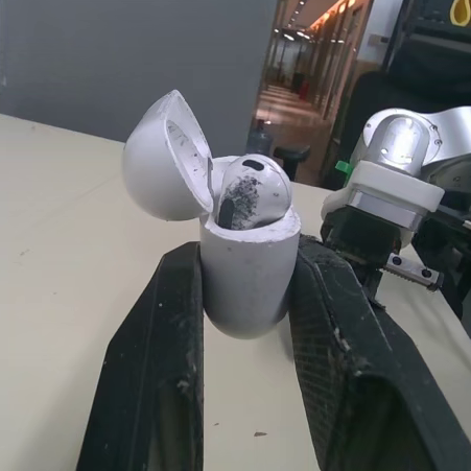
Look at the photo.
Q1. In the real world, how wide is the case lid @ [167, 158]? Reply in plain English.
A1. The case lid @ [167, 158] measures 18 mm across.

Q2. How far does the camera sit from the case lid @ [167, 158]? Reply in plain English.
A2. The image puts the case lid @ [167, 158] at a depth of 70 mm.

